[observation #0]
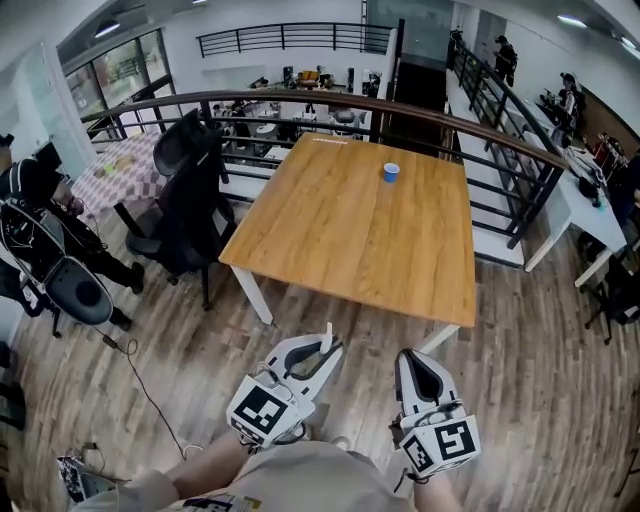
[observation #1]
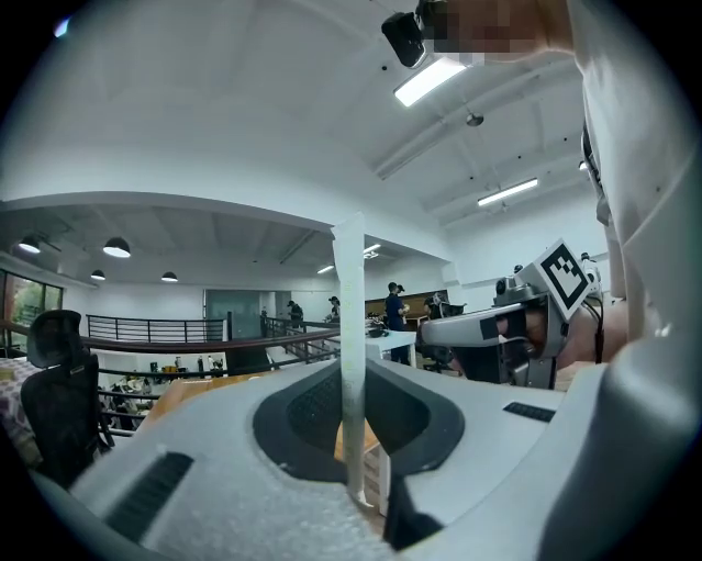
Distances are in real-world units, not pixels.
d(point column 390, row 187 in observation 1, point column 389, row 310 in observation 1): 2.41 meters
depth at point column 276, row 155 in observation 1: 1.62 meters
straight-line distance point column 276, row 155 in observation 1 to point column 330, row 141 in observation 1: 1.06 meters
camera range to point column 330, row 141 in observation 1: 2.16 meters
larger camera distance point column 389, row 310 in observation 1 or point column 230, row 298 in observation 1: Point column 230, row 298 in observation 1
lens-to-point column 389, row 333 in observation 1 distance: 2.51 meters
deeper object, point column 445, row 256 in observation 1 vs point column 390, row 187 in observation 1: Point column 445, row 256 in observation 1
